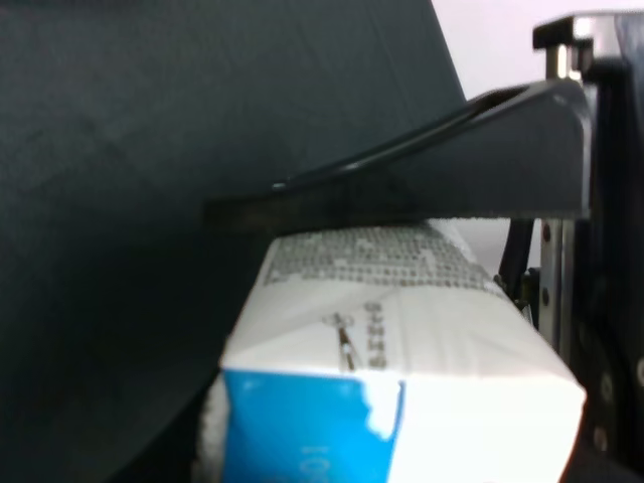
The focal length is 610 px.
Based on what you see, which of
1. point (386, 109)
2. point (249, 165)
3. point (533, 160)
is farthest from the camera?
point (386, 109)

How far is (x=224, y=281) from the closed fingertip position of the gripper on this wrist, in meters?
0.285

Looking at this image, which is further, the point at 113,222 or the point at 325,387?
the point at 113,222

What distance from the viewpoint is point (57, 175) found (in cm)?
31.8

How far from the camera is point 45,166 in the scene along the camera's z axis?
31.3 centimetres

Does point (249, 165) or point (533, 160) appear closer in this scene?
point (533, 160)

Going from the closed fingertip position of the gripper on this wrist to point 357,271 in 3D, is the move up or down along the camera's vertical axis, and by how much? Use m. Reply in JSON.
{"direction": "up", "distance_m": 0.026}

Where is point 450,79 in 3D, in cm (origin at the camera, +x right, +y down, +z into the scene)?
(14.6, -19.7, 73.1)

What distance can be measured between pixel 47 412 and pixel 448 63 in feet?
1.947

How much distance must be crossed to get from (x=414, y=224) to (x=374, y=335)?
0.045 m

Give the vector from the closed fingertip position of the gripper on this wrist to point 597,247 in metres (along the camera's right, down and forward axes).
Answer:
(0.056, -0.030, 0.012)

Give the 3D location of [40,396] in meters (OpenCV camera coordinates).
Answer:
(-0.139, 0.074, 0.299)

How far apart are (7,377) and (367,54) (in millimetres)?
427

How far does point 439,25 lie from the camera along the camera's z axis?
724 millimetres

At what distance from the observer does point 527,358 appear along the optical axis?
0.073 meters

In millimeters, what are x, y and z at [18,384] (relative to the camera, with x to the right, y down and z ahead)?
(-146, 66, 291)

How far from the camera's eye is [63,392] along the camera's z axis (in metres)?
0.308

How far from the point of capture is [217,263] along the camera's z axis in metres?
0.397

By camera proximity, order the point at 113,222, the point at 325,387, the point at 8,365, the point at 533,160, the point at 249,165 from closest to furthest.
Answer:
the point at 325,387 → the point at 533,160 → the point at 8,365 → the point at 113,222 → the point at 249,165

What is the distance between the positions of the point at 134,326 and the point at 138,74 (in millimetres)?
148

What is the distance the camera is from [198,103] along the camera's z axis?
401 millimetres

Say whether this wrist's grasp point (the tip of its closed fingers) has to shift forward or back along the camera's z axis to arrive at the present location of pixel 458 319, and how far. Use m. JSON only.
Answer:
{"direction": "back", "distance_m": 0.044}

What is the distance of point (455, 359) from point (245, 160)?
373 mm

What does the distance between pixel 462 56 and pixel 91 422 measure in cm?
60.7

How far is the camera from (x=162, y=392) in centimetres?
35.1

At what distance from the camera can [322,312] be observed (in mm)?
79
